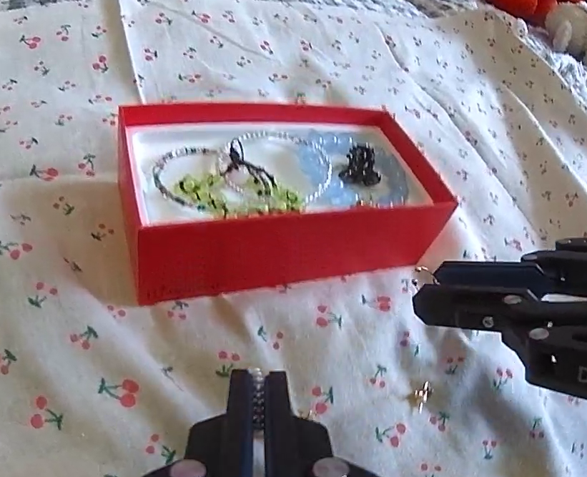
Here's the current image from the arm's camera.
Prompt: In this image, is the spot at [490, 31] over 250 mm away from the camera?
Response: yes

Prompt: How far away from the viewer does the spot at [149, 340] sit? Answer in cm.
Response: Close to 19.6 cm.

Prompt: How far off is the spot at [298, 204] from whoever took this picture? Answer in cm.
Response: 22.2 cm.

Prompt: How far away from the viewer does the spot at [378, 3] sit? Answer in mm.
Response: Depth: 522 mm.

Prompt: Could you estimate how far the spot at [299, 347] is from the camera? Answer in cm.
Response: 21.0 cm or so.

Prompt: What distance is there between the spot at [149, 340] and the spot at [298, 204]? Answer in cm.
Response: Somewhere around 9.9 cm.

